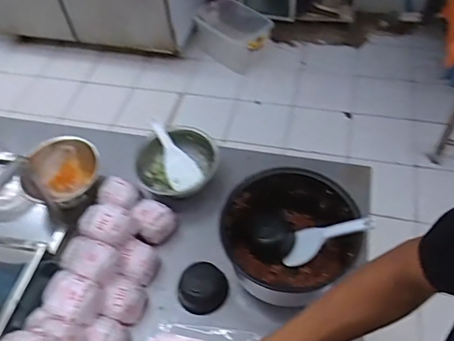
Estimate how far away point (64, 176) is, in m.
0.890
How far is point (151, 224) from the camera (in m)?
0.851
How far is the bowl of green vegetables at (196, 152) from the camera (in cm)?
95.2
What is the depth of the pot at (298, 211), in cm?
78.9
